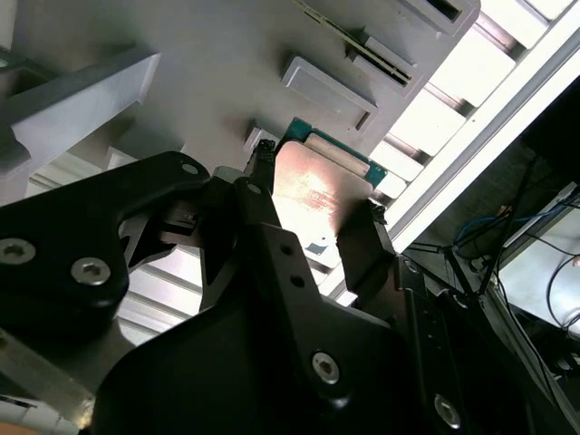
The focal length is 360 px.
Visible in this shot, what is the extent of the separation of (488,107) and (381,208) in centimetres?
13.2

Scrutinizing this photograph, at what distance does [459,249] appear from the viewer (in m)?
1.267

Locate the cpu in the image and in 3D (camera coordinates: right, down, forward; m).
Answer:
(318,202), at (0.012, -0.005, 0.149)

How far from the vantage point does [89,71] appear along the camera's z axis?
0.153m

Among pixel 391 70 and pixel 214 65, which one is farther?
pixel 214 65

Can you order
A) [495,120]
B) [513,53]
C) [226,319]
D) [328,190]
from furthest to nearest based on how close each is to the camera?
[495,120]
[513,53]
[328,190]
[226,319]

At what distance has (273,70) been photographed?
21.0 centimetres

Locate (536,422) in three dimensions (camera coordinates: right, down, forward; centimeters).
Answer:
(5.3, 4.4, 7.6)

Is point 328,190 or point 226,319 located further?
point 328,190

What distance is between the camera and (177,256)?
0.300 metres

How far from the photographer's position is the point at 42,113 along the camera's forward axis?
4.68 inches

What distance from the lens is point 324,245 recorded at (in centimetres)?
16.2

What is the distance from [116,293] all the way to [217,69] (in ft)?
0.585

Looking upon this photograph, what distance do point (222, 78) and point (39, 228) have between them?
0.556ft

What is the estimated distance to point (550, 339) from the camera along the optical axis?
1.540m

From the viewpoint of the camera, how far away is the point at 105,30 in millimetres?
202

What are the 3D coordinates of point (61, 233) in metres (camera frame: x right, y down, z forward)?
(-0.044, 0.003, 0.068)

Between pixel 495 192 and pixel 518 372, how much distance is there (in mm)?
1290
